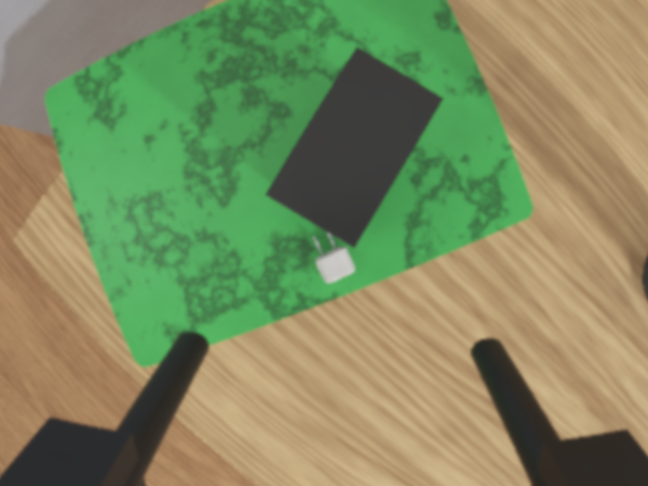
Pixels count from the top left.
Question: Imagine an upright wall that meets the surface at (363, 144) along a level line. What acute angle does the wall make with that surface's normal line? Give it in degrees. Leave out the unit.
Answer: 0

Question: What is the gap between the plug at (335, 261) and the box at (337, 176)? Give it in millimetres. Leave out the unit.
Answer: 6

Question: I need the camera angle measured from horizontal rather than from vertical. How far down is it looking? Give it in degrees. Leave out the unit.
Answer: 85

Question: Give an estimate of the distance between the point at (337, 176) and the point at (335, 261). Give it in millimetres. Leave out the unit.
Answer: 140

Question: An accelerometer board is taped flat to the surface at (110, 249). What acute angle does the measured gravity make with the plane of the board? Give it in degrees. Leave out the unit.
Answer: 90

